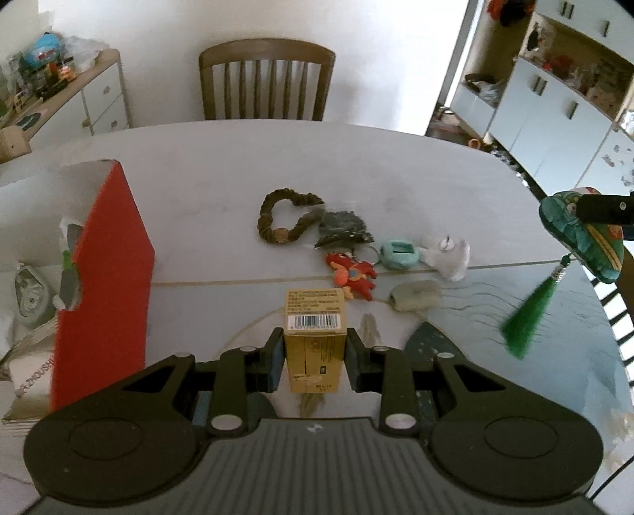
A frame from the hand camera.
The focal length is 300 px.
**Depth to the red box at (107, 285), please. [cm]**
The camera is 15.1 centimetres from the red box at (107, 285).

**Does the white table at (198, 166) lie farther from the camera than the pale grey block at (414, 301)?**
Yes

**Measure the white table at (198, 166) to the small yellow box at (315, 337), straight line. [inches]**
About 11.8 inches, straight-line.

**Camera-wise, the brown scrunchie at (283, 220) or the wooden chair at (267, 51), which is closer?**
It's the brown scrunchie.

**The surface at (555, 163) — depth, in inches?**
Its depth is about 57.6 inches.

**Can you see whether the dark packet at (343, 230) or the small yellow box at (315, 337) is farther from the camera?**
It would be the dark packet.

